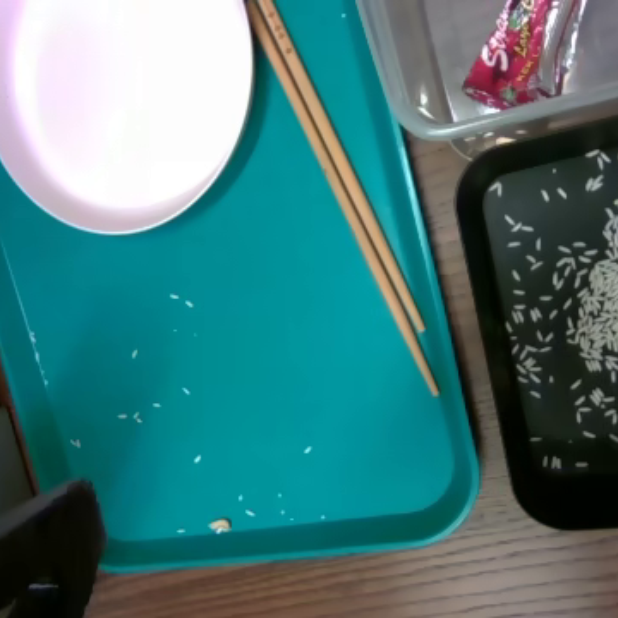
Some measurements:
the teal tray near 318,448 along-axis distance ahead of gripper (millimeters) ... 199
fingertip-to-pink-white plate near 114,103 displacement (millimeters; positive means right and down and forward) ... [-154, -44, 285]
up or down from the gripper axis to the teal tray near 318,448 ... down
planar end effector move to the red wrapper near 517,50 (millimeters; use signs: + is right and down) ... [71, -73]
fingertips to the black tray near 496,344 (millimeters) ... 216
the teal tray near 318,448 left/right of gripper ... left
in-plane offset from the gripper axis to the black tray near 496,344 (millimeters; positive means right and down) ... [70, 71]
